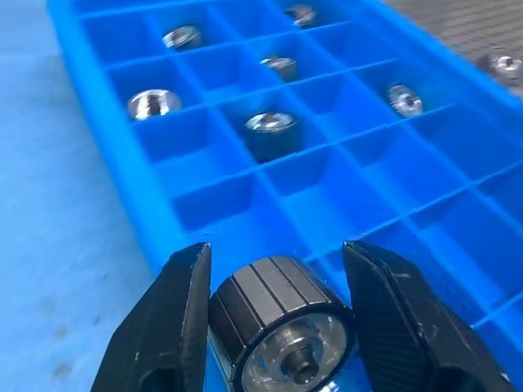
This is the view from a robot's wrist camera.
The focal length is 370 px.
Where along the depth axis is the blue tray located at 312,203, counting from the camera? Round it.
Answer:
8 inches
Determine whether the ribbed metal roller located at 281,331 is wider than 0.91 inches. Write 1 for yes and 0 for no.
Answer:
1
